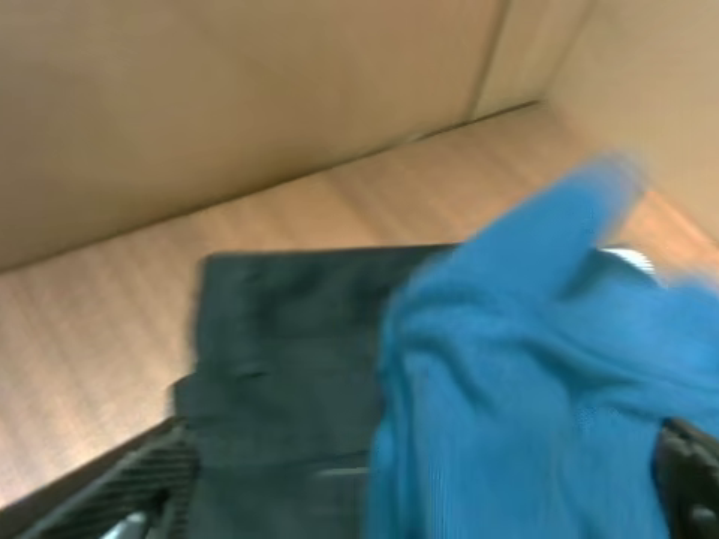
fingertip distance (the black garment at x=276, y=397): 20.5 centimetres
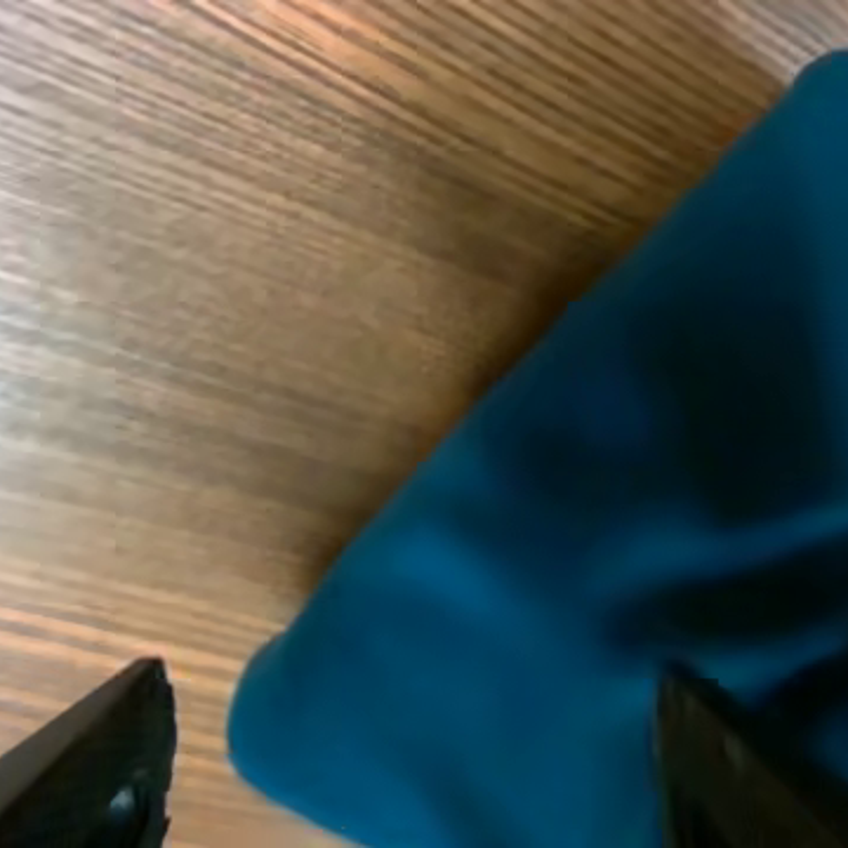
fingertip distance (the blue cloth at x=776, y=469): 13.3 centimetres
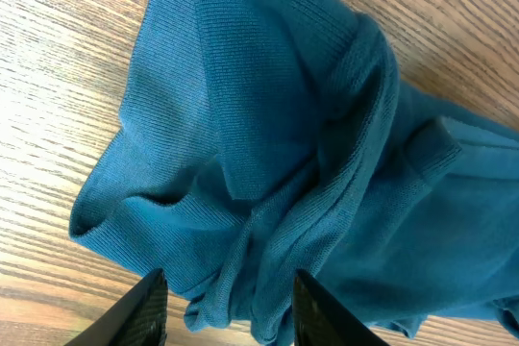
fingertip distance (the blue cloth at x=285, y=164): 7.3 centimetres
